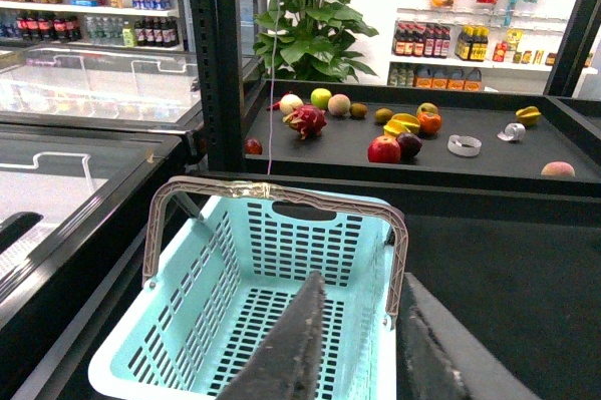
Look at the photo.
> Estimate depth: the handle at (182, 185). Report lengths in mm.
440 millimeters
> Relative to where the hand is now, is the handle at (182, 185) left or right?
left
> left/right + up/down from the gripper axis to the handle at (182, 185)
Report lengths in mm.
163 millimeters to the left, 132 millimeters down
